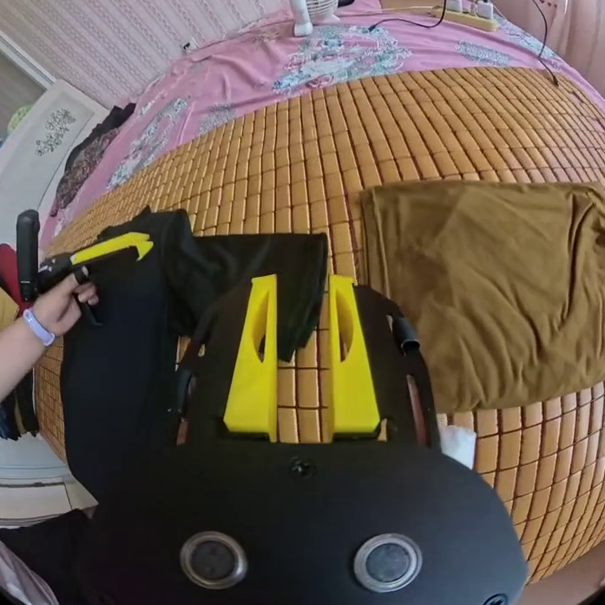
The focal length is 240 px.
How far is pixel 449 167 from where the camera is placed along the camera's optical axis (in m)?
0.227

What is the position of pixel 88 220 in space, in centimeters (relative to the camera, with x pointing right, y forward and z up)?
(-69.3, 56.9, 24.4)

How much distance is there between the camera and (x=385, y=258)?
0.231 m

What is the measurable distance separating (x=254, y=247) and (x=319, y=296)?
106 mm

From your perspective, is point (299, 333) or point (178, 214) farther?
point (178, 214)

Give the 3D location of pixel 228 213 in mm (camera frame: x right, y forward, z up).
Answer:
(-109, 330, 129)

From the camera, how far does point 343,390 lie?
0.069 metres

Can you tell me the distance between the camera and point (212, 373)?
7.2 centimetres

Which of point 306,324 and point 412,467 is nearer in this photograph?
point 412,467

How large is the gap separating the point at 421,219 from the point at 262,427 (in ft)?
0.773

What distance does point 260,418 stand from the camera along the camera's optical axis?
6.2cm

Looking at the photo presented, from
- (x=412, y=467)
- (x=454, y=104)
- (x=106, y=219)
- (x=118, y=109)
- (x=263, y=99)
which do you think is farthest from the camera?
(x=118, y=109)

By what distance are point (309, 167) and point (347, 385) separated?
31.1 centimetres

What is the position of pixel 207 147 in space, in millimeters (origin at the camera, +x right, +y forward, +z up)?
(-193, 405, 309)

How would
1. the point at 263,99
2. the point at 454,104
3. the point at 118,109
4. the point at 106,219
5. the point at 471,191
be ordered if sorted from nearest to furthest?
the point at 471,191 → the point at 454,104 → the point at 263,99 → the point at 106,219 → the point at 118,109

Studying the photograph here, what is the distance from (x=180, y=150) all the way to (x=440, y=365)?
2.029 ft

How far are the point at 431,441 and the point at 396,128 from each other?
0.356 meters

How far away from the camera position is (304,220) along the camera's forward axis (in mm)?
281

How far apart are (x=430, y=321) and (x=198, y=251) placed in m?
0.305

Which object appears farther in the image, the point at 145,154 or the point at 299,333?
the point at 145,154

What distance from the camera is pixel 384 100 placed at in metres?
0.286

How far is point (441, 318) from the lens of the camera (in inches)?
7.57

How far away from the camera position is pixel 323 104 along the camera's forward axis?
0.326 meters
